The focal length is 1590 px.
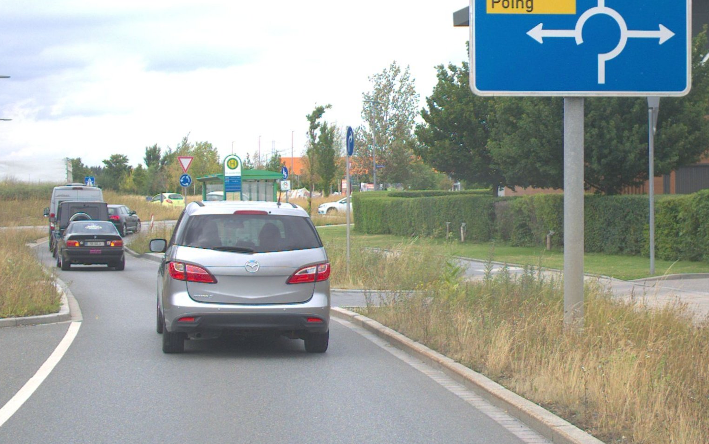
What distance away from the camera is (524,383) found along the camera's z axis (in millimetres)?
13062

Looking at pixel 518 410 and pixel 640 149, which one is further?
pixel 640 149

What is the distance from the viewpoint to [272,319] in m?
15.6

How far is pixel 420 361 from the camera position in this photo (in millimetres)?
16420

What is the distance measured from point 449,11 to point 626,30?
198 cm

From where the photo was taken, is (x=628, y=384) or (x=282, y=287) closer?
(x=628, y=384)

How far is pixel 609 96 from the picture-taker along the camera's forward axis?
17.6 meters

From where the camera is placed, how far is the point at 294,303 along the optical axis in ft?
51.7

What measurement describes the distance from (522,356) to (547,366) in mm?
872

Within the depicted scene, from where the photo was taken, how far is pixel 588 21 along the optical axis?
17.6 metres

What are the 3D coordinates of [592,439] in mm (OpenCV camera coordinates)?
(1509, 1364, 10049)

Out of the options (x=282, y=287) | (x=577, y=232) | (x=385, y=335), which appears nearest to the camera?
(x=282, y=287)

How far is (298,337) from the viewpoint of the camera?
16.0 meters

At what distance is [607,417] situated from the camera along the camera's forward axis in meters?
10.8

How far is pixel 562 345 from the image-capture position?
14.4m

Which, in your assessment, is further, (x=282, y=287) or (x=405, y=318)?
(x=405, y=318)

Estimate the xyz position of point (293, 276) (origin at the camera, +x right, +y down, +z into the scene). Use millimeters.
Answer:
(-603, 540, 15733)

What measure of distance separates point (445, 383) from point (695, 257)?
822 inches

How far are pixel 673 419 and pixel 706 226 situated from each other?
2375cm

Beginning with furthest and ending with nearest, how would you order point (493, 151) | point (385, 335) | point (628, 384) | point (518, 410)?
point (493, 151) > point (385, 335) > point (518, 410) > point (628, 384)

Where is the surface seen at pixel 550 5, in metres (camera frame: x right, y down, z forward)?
(2.17, -2.38, 17.57)

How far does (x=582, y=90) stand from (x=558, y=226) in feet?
83.5

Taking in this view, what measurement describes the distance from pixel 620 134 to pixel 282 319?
22759mm
